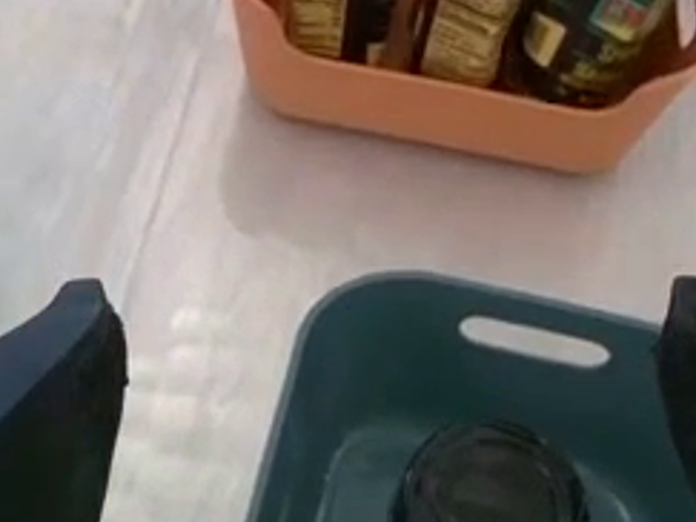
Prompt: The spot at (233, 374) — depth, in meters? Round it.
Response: 0.35

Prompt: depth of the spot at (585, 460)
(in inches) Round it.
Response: 13

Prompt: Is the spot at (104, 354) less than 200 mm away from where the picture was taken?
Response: yep

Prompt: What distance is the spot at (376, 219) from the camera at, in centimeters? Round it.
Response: 40

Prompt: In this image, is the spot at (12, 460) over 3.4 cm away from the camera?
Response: yep

